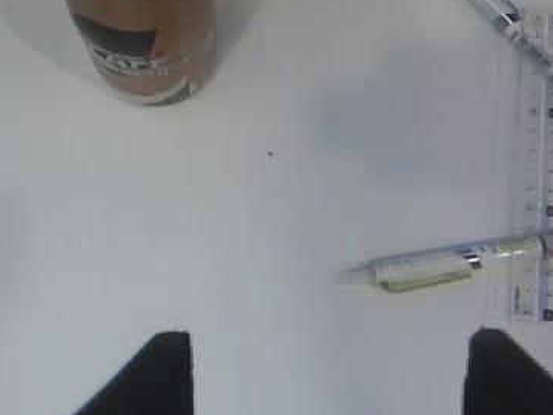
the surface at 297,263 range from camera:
356 mm
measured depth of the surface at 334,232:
360 mm
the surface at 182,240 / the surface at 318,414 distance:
101 mm
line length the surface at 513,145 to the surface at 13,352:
254 mm
